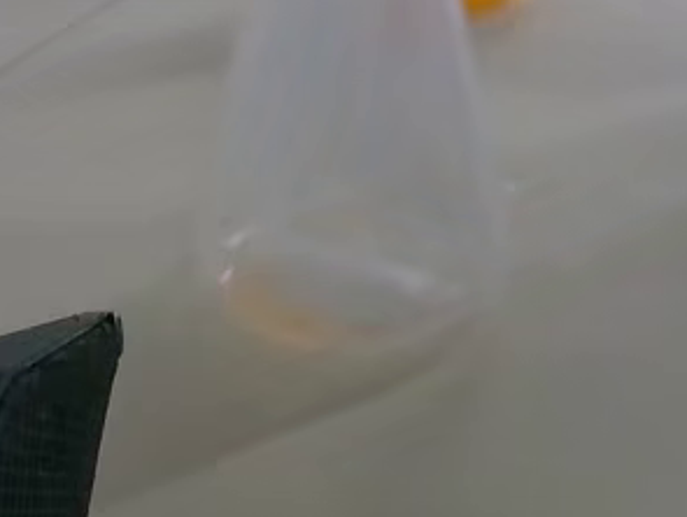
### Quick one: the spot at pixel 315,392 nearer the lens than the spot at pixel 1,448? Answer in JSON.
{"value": false}

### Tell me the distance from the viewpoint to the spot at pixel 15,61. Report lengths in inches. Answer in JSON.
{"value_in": 16.1}

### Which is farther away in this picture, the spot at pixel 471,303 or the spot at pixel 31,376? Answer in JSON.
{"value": "spot at pixel 471,303"}

